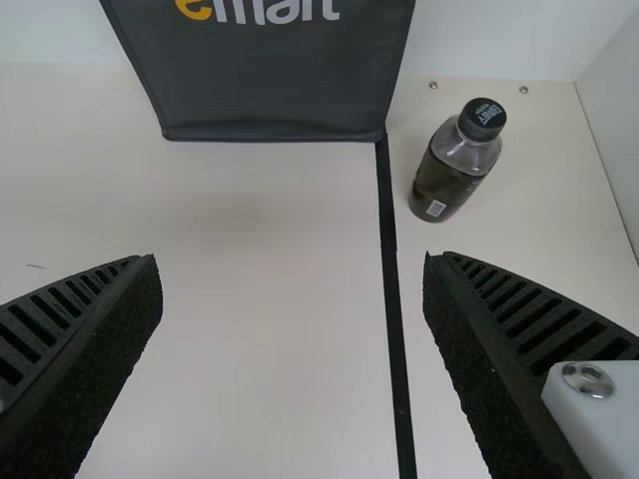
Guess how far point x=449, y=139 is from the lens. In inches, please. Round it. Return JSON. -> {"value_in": 15}
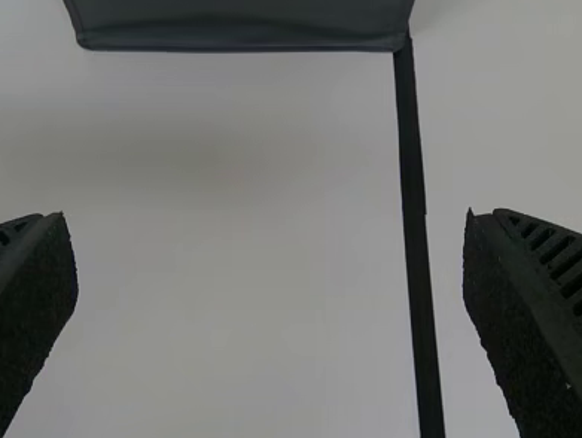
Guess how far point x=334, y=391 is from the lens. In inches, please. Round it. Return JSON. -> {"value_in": 16}
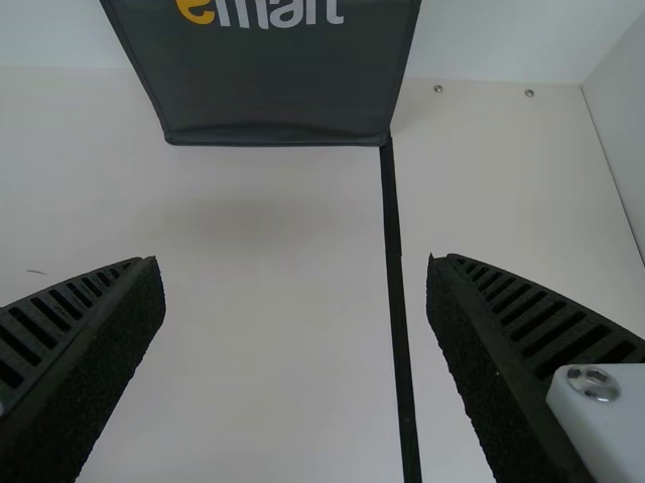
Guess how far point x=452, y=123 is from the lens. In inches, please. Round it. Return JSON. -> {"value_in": 22}
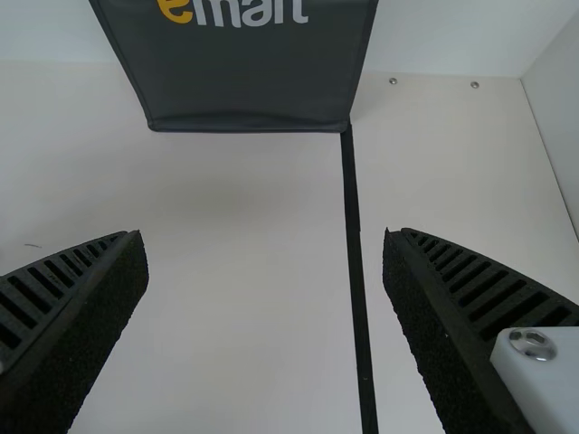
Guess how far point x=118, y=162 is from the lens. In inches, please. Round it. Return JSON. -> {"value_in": 20}
